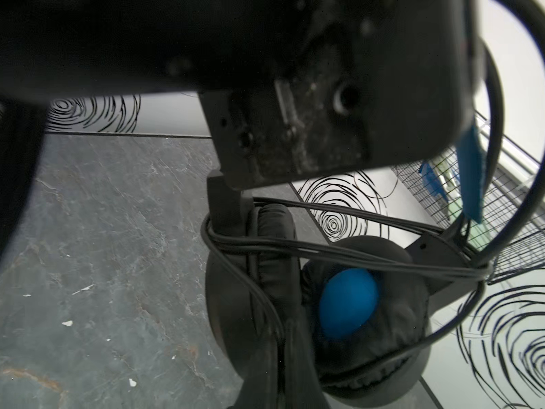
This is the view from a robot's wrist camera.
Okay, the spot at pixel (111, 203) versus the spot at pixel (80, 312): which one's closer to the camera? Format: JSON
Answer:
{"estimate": "spot at pixel (80, 312)"}
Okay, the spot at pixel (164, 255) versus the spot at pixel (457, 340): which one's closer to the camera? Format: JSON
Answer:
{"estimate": "spot at pixel (164, 255)"}
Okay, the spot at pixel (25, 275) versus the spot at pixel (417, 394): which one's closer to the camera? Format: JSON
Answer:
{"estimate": "spot at pixel (25, 275)"}
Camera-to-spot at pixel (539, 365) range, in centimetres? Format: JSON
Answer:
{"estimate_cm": 41.4}
